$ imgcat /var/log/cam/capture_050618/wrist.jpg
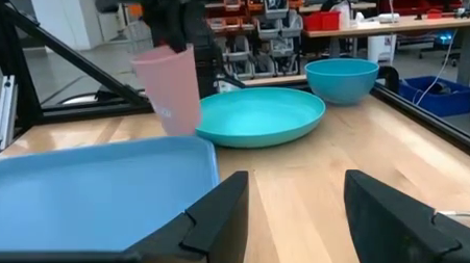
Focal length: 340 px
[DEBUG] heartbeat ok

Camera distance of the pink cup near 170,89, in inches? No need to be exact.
17 inches
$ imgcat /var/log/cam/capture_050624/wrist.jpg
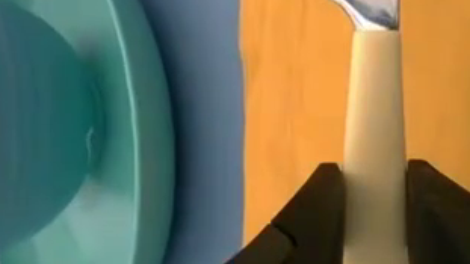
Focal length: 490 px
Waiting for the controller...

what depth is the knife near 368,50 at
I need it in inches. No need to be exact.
4 inches
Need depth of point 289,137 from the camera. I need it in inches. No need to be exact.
7 inches
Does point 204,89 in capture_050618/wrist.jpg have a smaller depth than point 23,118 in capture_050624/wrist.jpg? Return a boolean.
false
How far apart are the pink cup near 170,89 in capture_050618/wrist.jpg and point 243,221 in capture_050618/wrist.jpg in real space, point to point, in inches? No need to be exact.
15 inches
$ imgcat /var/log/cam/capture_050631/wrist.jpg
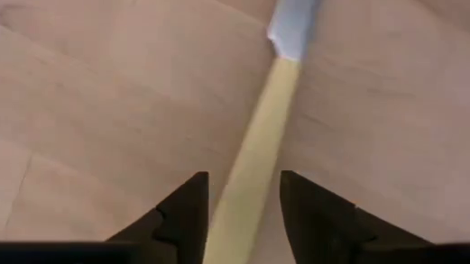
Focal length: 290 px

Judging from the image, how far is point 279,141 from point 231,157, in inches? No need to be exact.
1 inch
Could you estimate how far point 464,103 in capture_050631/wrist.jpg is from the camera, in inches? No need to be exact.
5 inches
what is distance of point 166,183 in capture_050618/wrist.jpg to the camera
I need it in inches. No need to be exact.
18 inches
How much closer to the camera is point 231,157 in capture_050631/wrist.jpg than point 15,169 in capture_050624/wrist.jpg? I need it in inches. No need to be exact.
4 inches
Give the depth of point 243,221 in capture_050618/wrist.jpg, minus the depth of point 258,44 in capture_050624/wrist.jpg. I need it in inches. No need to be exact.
-4 inches
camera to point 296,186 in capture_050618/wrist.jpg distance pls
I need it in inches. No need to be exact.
17 inches
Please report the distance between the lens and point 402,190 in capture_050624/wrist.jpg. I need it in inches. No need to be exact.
4 inches
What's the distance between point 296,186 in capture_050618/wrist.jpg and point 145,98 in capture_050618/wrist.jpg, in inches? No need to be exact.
17 inches
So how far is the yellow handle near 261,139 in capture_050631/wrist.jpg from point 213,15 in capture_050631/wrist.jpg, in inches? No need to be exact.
2 inches
